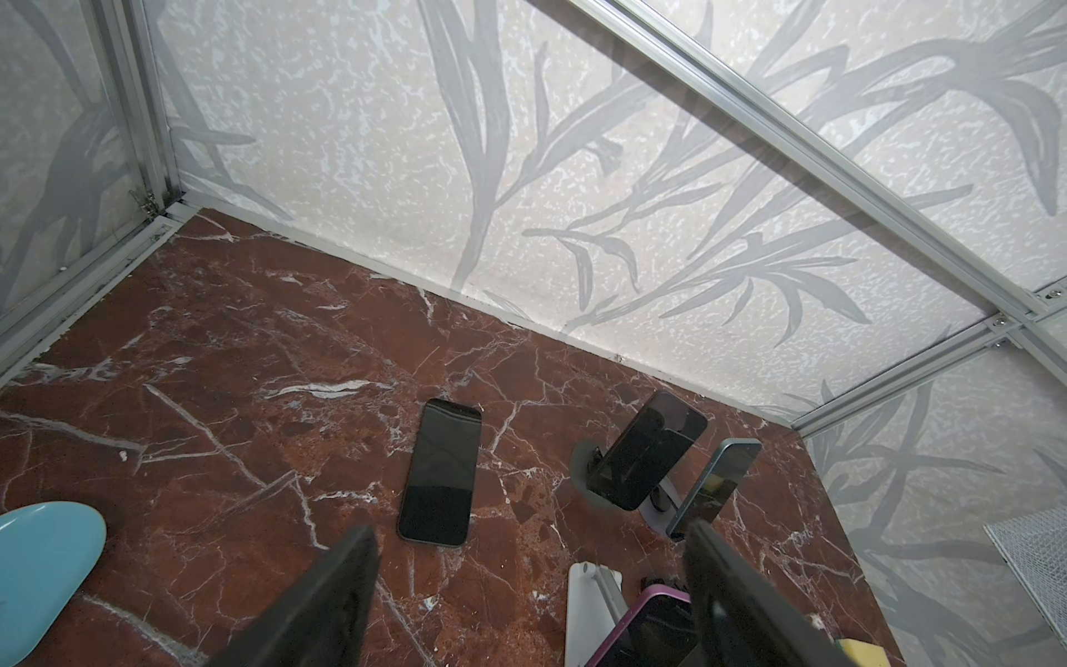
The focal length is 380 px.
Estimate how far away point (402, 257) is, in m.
0.57
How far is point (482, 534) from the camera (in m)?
0.40
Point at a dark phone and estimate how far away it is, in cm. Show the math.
Location: (435, 510)
Endpoints: (410, 466), (474, 479)
Size in the image = sqrt((474 - 410)^2 + (479 - 466)^2) = 65 px
Physical size: about 7.0 cm
Distance from the camera = focal length * physical size / size in the image = 380 * 7.0 / 65 = 40.9 cm
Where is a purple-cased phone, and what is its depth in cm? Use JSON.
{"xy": [657, 589], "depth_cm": 29.0}
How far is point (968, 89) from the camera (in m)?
0.41
